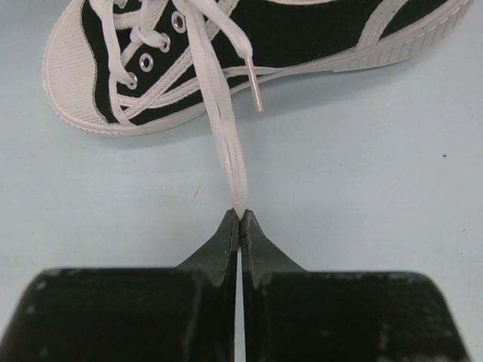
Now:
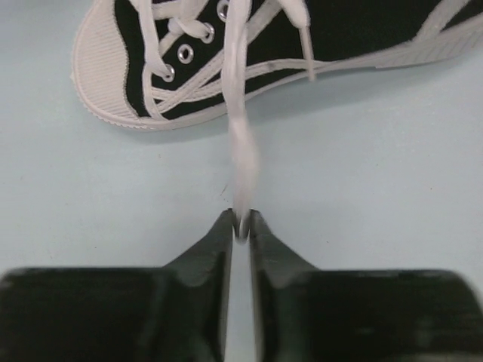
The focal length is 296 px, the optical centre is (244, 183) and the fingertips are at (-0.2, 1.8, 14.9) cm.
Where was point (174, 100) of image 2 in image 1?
[139, 107]
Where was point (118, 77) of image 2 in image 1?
[87, 85]
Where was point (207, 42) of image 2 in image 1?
[165, 51]
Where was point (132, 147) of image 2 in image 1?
[106, 152]
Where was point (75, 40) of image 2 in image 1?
[46, 49]
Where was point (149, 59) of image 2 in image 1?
[112, 68]
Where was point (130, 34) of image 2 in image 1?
[96, 43]
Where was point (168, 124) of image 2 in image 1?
[137, 130]
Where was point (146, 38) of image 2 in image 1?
[109, 47]
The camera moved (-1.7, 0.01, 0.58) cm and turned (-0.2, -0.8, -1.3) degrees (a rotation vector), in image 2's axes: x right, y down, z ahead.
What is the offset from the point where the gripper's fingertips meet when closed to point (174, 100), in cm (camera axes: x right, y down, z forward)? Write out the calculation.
Match in image 1: (139, 107)
Lens distortion: small
With the camera's turn undone = (139, 107) rotated by (0.2, 0.8, 1.3) degrees = (145, 104)
Parallax in x = 145 − 174 = -29 px
Pixels from centre = 145 − 244 = -99 px
Depth = (focal length × move right − pixels from centre × move ahead) / parallax = (296 × (-1.7) − (-99) × 0.58) / (-29) = (-503.2 − (-57.42)) / (-29) = -445.78 / (-29) = 15.4 cm
Right of the camera = (x − centre x) × depth / focal length = (174 − 244) × 15.4 / 296 = -3.6 cm
Down from the camera = (y − centre y) × depth / focal length = (100 − 183) × 15.4 / 296 = -4.3 cm
Offset = (right, down, depth) − fingertips = (-3.6, -4.3, 15.4) − (-0.2, 1.8, 14.9) = (-3.4, -6.1, 0.5) cm
Would closing now pinch that exact spot? no
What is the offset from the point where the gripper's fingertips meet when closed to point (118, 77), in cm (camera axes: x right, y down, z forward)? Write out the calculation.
Match in image 1: (87, 85)
Lens distortion: small
With the camera's turn undone = (87, 85) rotated by (0.2, 0.8, 1.3) degrees = (94, 81)
Parallax in x = 94 − 118 = -24 px
Pixels from centre = 94 − 244 = -150 px
Depth = (focal length × move right − pixels from centre × move ahead) / parallax = (296 × (-1.7) − (-150) × 0.58) / (-24) = (-503.2 − (-87)) / (-24) = -416.2 / (-24) = 17.3 cm
Right of the camera = (x − centre x) × depth / focal length = (118 − 244) × 17.3 / 296 = -7.4 cm
Down from the camera = (y − centre y) × depth / focal length = (77 − 183) × 17.3 / 296 = -6.2 cm
Offset = (right, down, depth) − fingertips = (-7.4, -6.2, 17.3) − (-0.2, 1.8, 14.9) = (-7.2, -8.0, 2.4) cm
Would closing now pinch that exact spot? no
